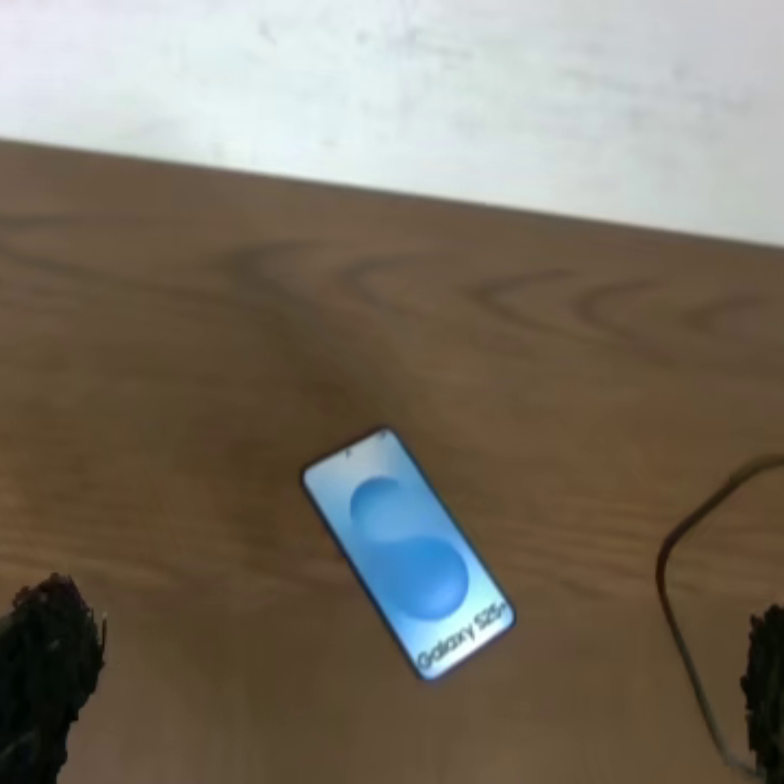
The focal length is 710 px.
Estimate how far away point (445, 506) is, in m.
0.49
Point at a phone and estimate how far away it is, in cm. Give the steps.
Location: (438, 597)
Edge pixels: (339, 451), (473, 652)
Apparent size = √((473 − 339)² + (652 − 451)²) = 242 px
Real size ≈ 15.5 cm
Distance from the camera = focal length × real size ÷ apparent size = 710 × 15.5 ÷ 242 = 45.5 cm
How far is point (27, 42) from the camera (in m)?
0.49
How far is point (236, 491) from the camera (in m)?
0.46
